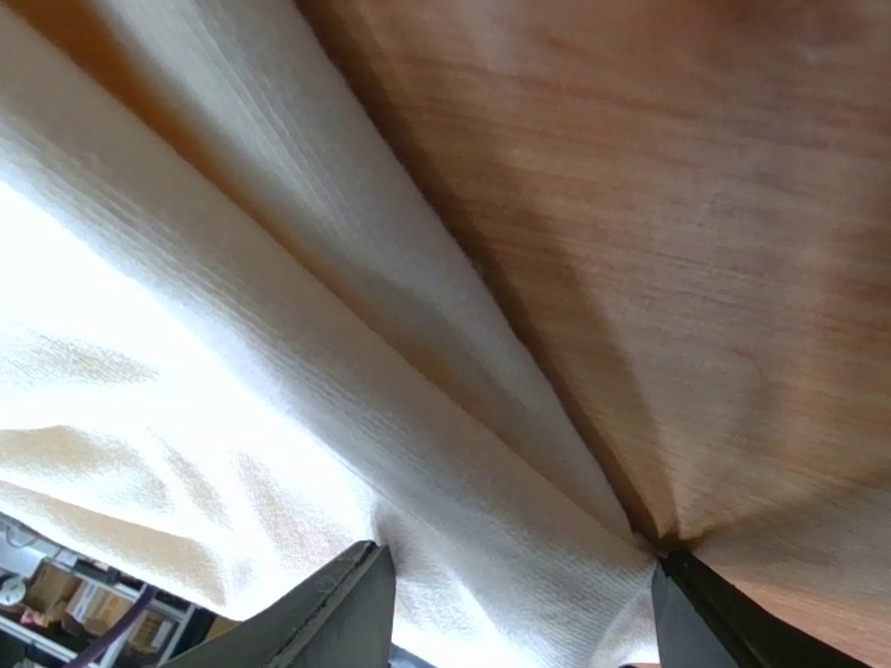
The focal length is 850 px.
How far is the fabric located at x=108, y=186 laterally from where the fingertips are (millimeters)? left by 40 mm
